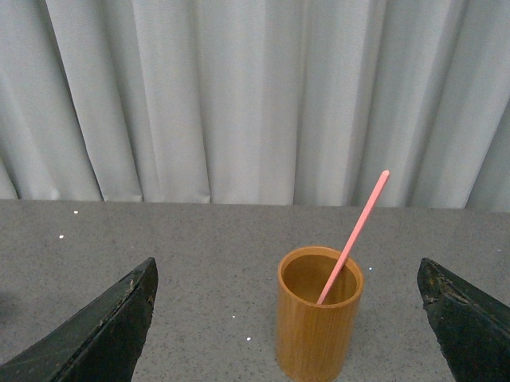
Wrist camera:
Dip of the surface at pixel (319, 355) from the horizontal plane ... 90°
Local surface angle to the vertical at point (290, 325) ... 1°
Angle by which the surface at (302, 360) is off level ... 90°
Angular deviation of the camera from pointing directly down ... 59°
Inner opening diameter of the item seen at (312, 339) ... 0.07 meters
